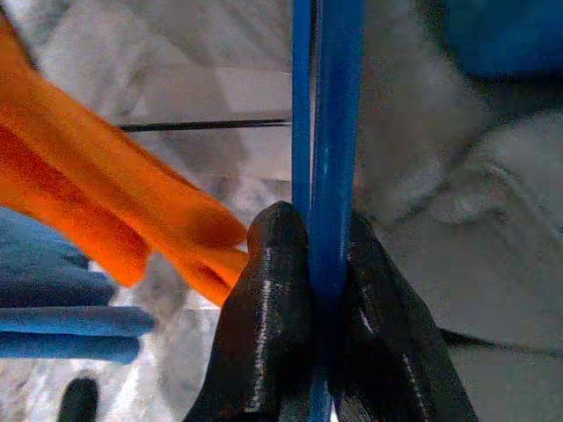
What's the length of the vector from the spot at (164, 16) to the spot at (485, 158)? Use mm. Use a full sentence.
The direct distance between the spot at (164, 16) and the spot at (485, 158) works out to 939mm.

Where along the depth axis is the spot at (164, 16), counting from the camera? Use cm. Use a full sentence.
Measured from the camera, the spot at (164, 16) is 98.3cm away.

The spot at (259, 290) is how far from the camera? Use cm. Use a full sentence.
Looking through the camera, the spot at (259, 290) is about 6.0cm away.

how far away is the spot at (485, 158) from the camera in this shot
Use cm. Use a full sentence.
The camera is separated from the spot at (485, 158) by 38.2cm.

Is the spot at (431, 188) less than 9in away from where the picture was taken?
No.

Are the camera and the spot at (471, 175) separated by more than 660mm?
No.

